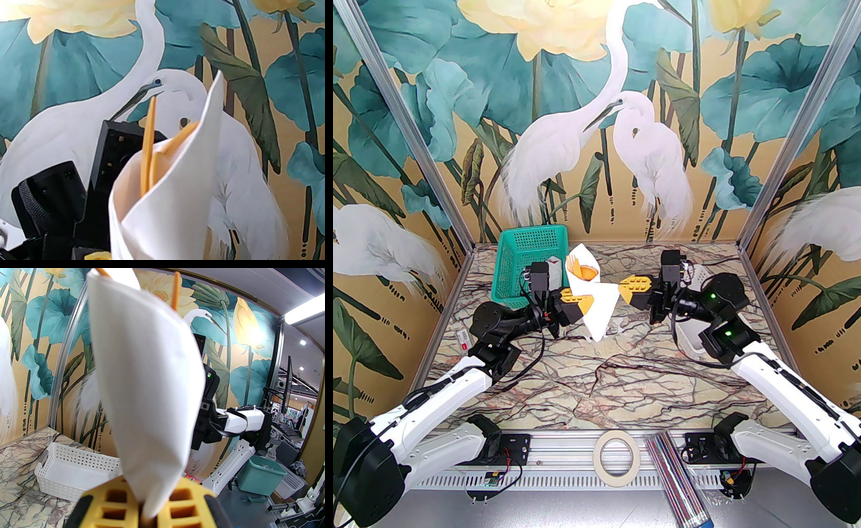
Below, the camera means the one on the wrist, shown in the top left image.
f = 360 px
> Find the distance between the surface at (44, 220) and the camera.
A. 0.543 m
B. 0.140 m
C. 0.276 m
C.
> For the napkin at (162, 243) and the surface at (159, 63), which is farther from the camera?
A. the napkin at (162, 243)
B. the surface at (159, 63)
B.
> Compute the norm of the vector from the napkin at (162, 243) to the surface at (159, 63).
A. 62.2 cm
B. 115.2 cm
A.
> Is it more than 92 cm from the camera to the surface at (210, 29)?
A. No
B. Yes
A.
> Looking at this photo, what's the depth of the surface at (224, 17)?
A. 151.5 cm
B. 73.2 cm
B.
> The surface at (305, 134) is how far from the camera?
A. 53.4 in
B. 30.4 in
B.
